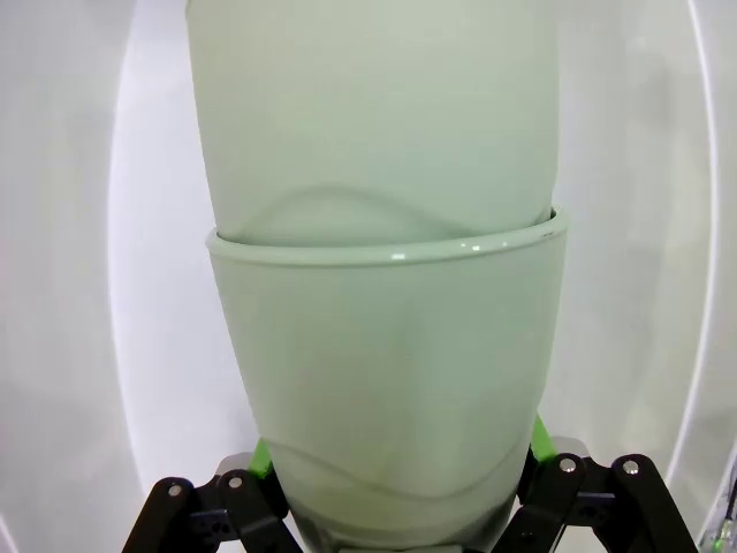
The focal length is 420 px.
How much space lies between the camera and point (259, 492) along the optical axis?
9.0 cm

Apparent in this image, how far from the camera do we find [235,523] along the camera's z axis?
0.079 meters

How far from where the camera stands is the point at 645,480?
0.076m

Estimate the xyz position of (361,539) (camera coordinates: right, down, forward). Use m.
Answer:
(-0.002, 0.062, 0.088)

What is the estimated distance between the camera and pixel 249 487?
0.298 feet

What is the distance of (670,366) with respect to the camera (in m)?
0.233

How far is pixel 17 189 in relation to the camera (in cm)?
16.1

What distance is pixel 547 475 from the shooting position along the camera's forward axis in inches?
3.44

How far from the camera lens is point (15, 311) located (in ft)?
0.573

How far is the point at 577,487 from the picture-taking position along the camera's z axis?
0.081 meters
